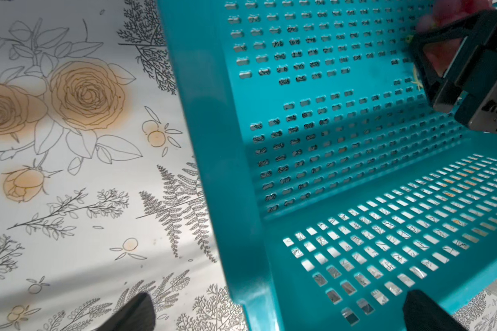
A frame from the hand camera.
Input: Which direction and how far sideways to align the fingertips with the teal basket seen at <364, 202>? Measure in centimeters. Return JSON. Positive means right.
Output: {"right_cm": 7.6}
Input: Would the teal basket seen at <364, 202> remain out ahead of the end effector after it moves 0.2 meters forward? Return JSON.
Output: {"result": false}
